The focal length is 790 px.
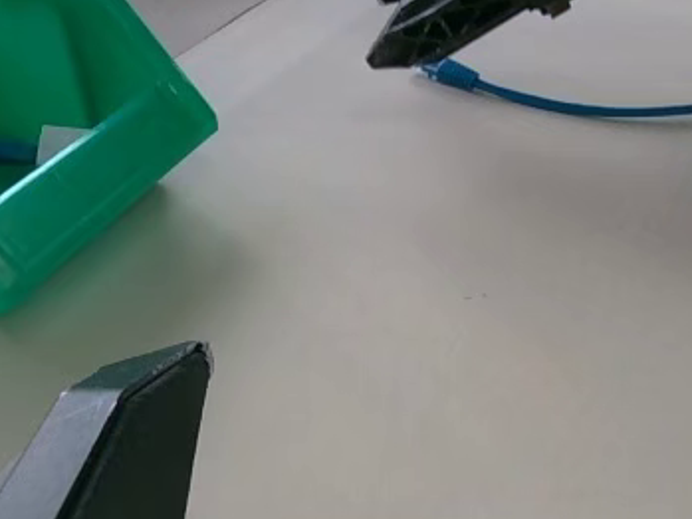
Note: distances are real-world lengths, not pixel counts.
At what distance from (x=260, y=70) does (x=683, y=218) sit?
0.22 meters

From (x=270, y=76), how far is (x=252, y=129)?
0.161 feet

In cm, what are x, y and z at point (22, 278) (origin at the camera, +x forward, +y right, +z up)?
(26.3, -10.5, -0.7)

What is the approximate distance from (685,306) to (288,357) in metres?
0.14

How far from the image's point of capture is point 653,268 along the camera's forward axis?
0.933 feet

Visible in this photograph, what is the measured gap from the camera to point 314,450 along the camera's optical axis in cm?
22.9

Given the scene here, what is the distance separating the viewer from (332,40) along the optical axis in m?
0.43

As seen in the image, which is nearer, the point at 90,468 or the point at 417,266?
the point at 90,468

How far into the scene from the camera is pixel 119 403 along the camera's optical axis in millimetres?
78

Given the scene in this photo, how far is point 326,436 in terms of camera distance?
9.15 inches

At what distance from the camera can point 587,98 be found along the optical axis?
382mm

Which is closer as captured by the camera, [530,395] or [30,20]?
[530,395]

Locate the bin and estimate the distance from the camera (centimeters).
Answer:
(72, 177), 28.5 centimeters

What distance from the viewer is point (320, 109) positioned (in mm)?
379

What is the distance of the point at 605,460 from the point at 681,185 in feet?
0.50

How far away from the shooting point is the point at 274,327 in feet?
0.89

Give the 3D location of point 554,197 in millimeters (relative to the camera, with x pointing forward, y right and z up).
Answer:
(322, 86, 26)

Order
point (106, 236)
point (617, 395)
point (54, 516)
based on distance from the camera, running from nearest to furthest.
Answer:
point (54, 516)
point (617, 395)
point (106, 236)
